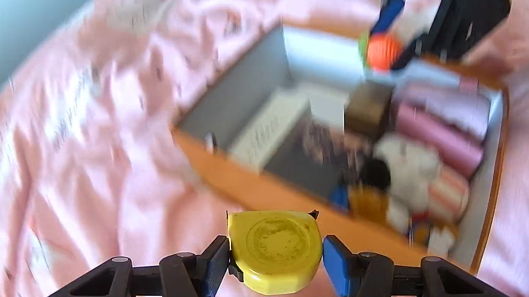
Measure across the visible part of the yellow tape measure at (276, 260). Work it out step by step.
Actual span ≈ 4.2 cm
Edges: (273, 210), (278, 294)
Apparent span = √((278 - 273)² + (294 - 210)²) = 84 px
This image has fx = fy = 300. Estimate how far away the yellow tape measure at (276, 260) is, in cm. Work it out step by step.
Depth = focal length × actual span / apparent span = 300 × 4.2 / 84 = 15.0 cm
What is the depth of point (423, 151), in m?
0.25
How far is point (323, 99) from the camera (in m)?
0.40
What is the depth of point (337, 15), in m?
0.38
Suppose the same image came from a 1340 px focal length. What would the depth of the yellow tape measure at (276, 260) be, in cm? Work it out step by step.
Depth = focal length × actual span / apparent span = 1340 × 4.2 / 84 = 67.0 cm
